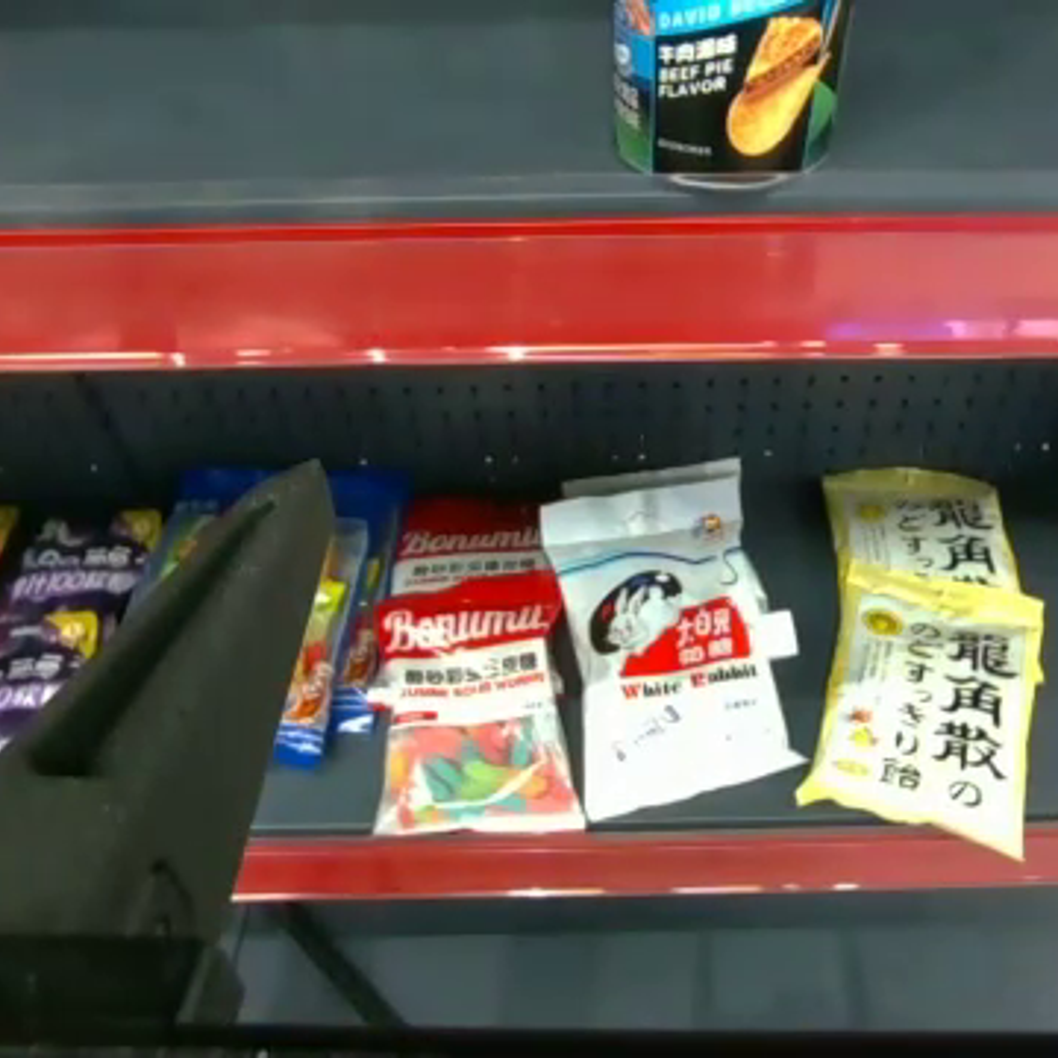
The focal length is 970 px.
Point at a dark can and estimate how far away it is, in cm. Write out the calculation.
Position in the image: (727, 63)
Opposite edges: (615, 92), (836, 92)
Apparent size = 836 − 615 = 221 px
Physical size ≈ 6.0 cm
Distance = focal length × physical size / apparent size = 970 × 6.0 / 221 = 26.3 cm
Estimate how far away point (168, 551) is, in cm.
68.9
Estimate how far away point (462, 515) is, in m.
0.738
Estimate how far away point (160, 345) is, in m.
0.280
